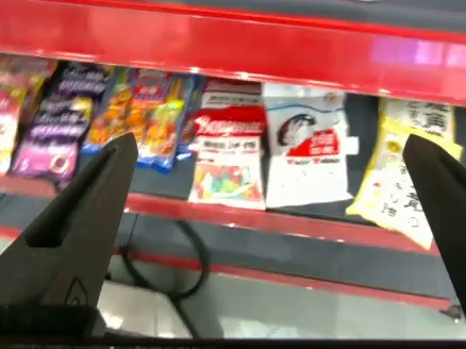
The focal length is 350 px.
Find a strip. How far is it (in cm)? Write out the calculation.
Pixel: (221, 35)
Edge pixels: (240, 78), (247, 12)
Span in the image = sqrt((247 - 240)^2 + (78 - 12)^2) = 66 px
True span: about 3.7 cm
Distance from the camera = focal length * true span / span in the image = 350 * 3.7 / 66 = 19.6 cm
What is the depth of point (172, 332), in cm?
78.5
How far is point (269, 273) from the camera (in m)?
0.926
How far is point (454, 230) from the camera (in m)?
0.094
